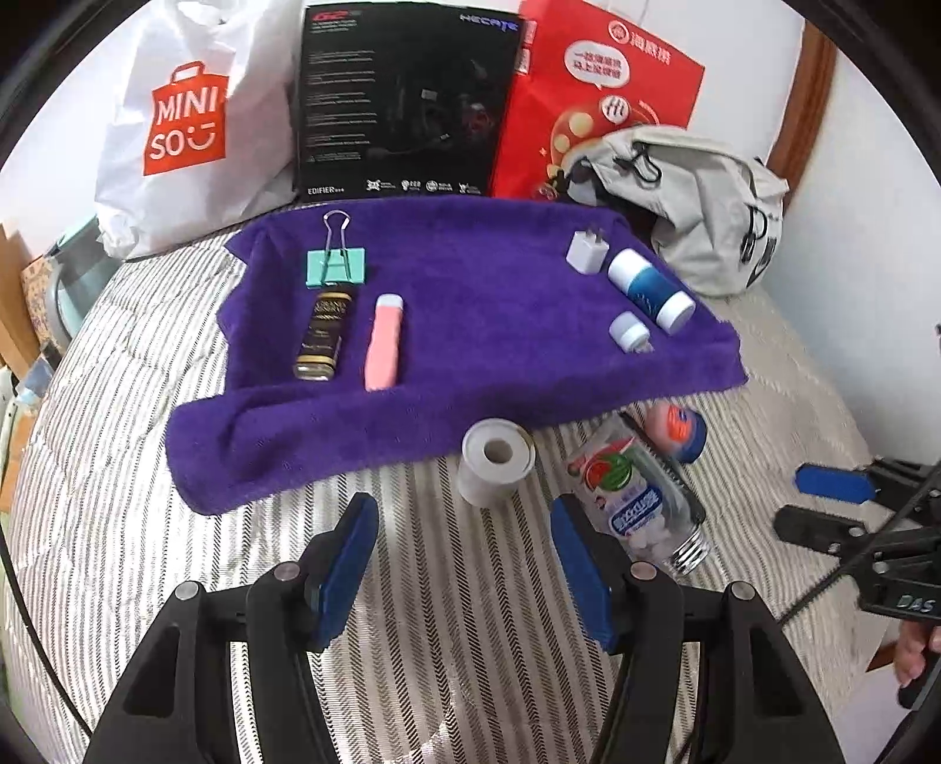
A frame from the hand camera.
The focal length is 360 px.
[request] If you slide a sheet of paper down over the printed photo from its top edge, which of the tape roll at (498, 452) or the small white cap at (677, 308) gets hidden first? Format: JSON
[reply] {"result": "the small white cap"}
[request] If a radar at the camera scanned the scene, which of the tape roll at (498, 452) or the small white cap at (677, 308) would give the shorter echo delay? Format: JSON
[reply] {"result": "the tape roll"}
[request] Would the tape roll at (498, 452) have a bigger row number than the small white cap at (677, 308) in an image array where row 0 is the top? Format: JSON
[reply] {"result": "yes"}
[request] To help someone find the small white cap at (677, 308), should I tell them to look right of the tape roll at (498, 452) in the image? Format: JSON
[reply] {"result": "yes"}
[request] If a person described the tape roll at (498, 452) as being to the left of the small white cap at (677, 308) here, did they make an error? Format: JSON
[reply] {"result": "no"}
